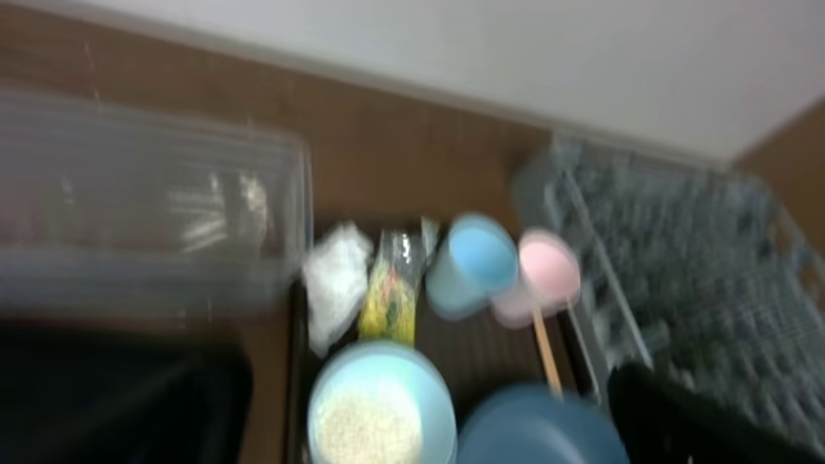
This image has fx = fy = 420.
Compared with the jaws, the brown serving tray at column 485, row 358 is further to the right in the image.
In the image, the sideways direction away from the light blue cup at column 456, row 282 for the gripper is left.
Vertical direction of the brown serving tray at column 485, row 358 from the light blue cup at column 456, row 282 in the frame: down
